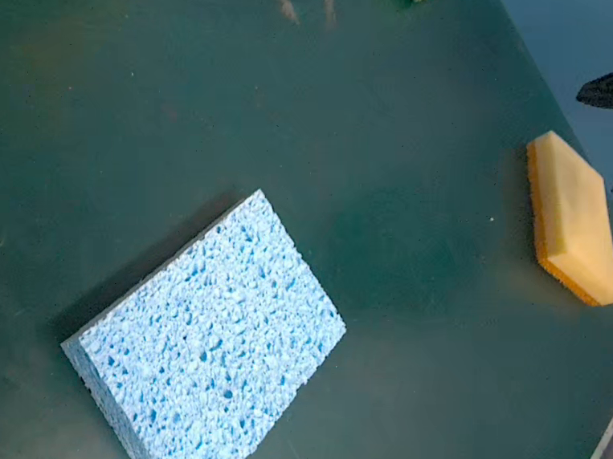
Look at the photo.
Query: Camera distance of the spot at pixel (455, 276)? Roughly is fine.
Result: 39 centimetres
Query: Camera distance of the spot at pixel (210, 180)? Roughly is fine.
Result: 26 centimetres
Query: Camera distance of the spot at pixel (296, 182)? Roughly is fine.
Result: 31 centimetres
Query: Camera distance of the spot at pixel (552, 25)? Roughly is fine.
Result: 63 centimetres
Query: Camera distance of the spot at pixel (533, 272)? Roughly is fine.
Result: 47 centimetres
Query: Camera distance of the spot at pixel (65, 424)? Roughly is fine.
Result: 18 centimetres
